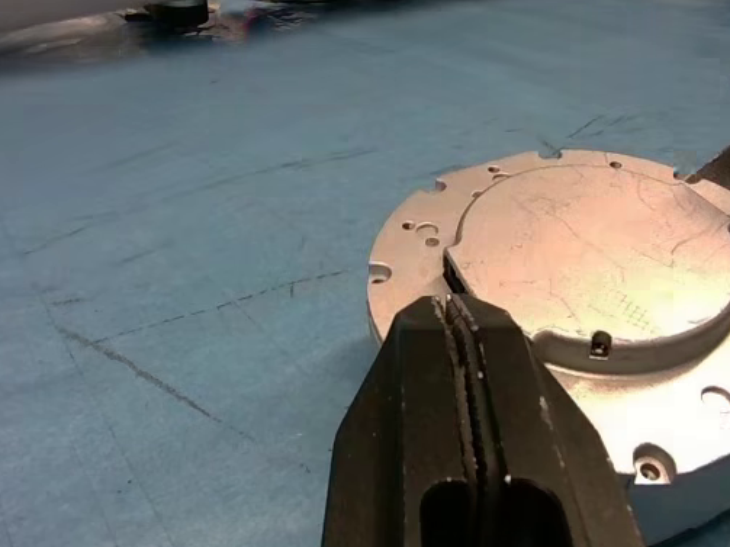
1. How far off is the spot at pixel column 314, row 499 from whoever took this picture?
~12.1cm
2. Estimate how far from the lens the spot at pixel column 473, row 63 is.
~38.7cm
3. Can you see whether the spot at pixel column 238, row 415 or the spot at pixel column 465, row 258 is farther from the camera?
The spot at pixel column 238, row 415
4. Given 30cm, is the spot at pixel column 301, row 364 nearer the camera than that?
Yes
